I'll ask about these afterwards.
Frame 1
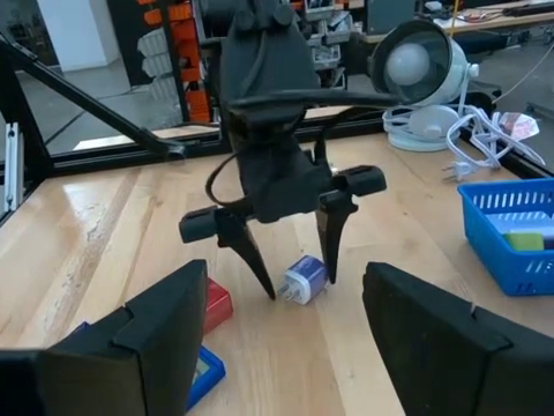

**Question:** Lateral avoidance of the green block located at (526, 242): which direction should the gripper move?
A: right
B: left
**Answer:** B: left

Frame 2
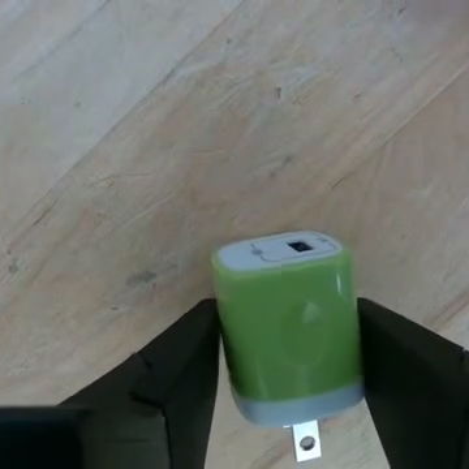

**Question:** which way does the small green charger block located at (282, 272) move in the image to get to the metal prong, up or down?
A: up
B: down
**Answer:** B: down

